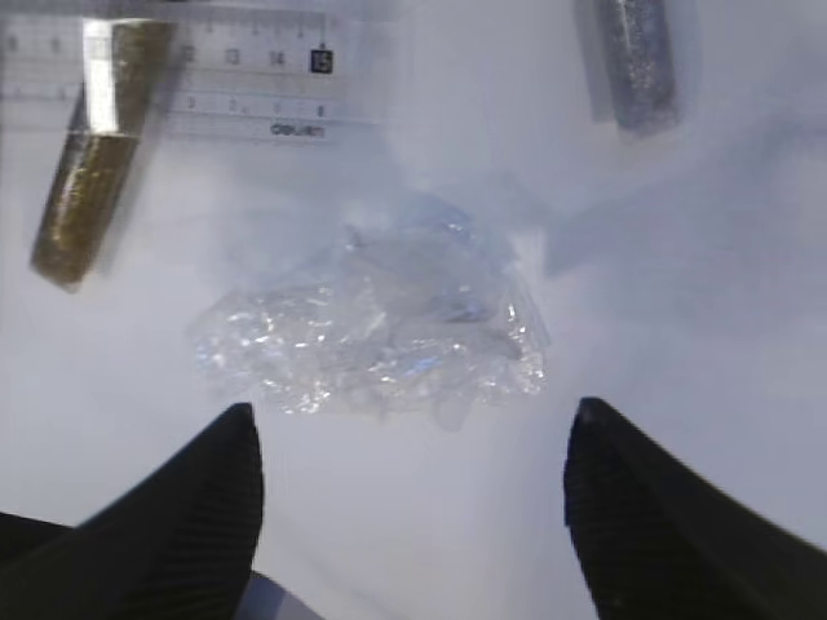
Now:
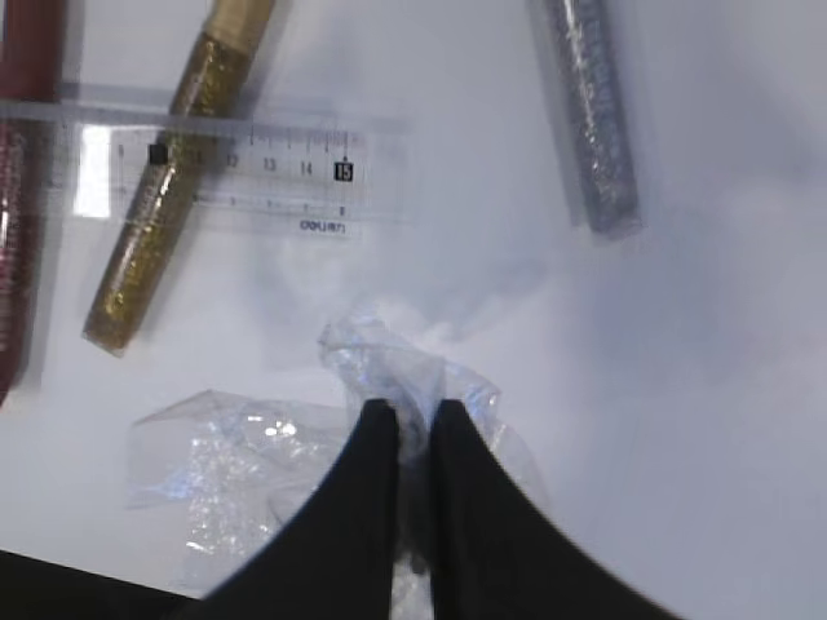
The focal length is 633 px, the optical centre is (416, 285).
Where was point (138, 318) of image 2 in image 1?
[93, 246]
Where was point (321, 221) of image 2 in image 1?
[296, 124]
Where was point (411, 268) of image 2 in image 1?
[406, 180]
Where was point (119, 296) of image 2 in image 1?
[67, 222]
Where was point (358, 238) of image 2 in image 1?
[340, 143]
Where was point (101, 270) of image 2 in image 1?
[49, 192]
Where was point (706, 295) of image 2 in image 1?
[749, 202]
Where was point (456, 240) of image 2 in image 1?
[458, 146]
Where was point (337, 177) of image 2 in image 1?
[314, 69]
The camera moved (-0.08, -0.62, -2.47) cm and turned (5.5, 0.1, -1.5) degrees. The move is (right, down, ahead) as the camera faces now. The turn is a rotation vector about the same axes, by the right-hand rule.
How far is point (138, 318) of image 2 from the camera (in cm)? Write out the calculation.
Same point in image 1: (93, 246)
Lens distortion: small
Corrected for the turn = (93, 246) rotated by (-5.5, -0.1, 1.5) degrees = (93, 298)
Shift in x = 93 - 138 = -45 px
Pixels from centre = 93 - 416 = -323 px
Depth = (focal length * move right - pixels from centre * move ahead) / shift = (633 * (-0.08) - (-323) * (-2.47)) / (-45) = (-50.64 - 797.81) / (-45) = -848.45 / (-45) = 18.9 cm
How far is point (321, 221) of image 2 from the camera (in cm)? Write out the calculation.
Same point in image 1: (296, 124)
Lens distortion: small
Corrected for the turn = (296, 124) rotated by (-5.5, -0.1, 1.5) degrees = (301, 184)
Shift in y = 184 - 221 = -37 px
Pixels from centre = 184 - 285 = -101 px
Depth = (focal length * move down - pixels from centre * move ahead) / shift = (633 * (-0.62) - (-101) * (-2.47)) / (-37) = (-392.46 - 249.47) / (-37) = -641.93 / (-37) = 17.3 cm
